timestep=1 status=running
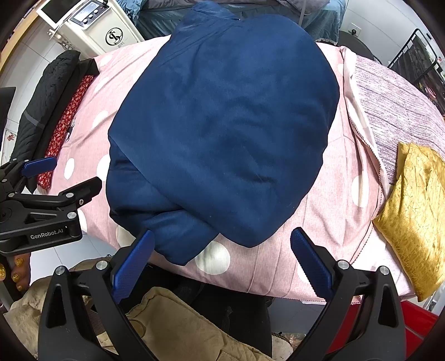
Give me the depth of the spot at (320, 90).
Roughly 15 cm.
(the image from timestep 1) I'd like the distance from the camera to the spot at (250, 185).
I'd say 18 cm.
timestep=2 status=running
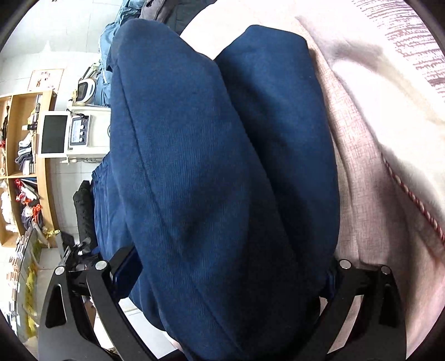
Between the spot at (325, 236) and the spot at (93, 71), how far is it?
Somewhere around 273 cm.
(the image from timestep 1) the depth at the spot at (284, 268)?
Maybe 29 cm.
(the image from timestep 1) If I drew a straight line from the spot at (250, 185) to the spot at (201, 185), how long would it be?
Roughly 5 cm.
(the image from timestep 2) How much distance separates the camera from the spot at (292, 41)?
Estimated at 7 cm.
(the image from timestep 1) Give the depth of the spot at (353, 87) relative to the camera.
About 27 cm from the camera.
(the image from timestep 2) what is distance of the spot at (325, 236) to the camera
Looks like 7 cm.
